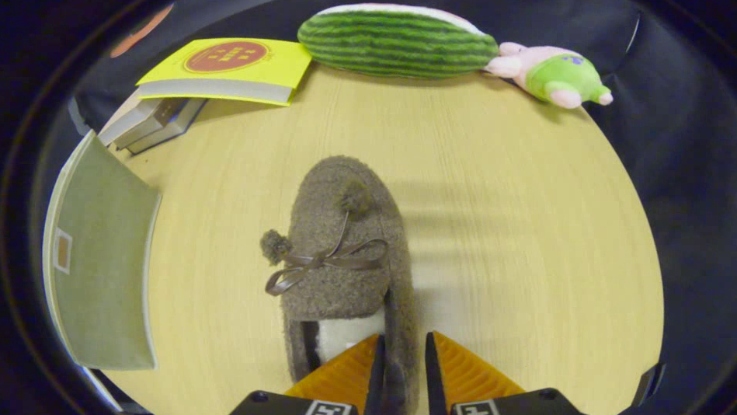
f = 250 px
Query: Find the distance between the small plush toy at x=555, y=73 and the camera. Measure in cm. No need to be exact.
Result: Approximately 23 cm.
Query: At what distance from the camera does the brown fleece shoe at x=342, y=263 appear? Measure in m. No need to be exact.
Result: The depth is 0.13 m.
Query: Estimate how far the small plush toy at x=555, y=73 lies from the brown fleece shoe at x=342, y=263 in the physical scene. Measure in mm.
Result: Roughly 379 mm in a straight line.
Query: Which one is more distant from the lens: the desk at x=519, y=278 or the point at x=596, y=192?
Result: I'd go with the point at x=596, y=192.
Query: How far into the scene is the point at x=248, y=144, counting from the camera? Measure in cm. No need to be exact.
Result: The point at x=248, y=144 sits about 30 cm away.
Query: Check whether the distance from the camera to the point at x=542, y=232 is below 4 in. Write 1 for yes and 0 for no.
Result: 0
